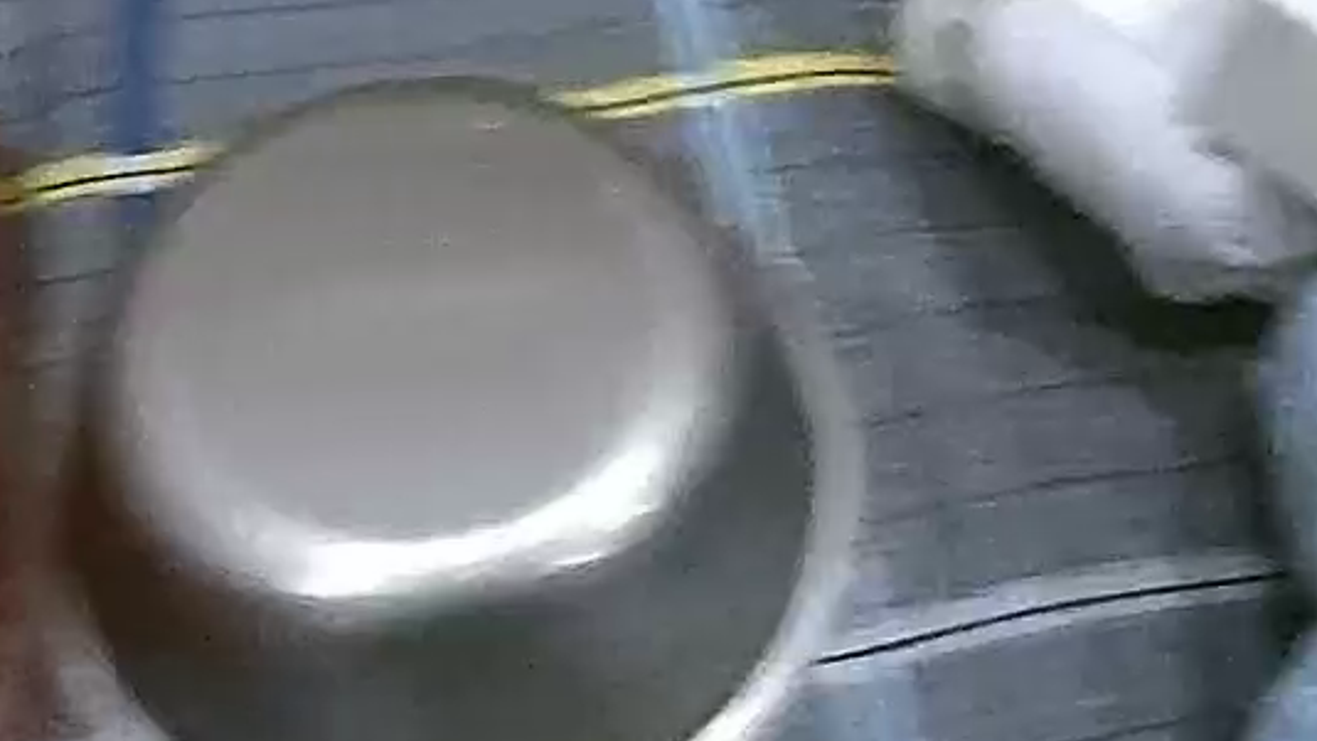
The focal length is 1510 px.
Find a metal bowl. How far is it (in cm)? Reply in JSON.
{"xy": [459, 471], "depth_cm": 18.4}
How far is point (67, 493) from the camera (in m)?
0.224
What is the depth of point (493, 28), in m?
0.274
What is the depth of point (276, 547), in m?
0.181
